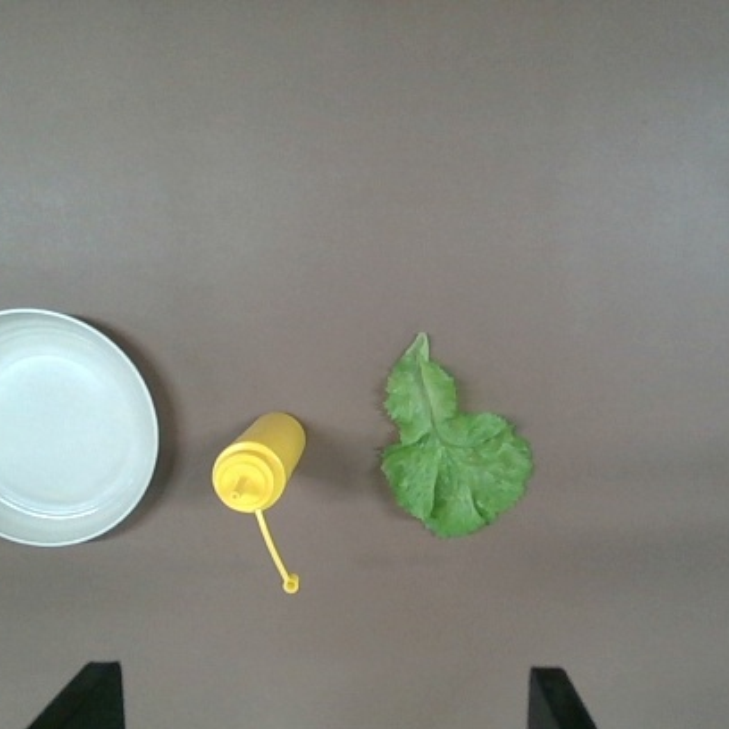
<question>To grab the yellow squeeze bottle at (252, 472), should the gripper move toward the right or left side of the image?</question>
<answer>Left</answer>
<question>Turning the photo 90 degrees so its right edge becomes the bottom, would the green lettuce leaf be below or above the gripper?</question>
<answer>Below</answer>
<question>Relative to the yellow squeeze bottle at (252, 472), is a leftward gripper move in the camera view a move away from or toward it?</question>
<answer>Toward</answer>
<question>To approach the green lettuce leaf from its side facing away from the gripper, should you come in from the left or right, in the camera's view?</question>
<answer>Right</answer>
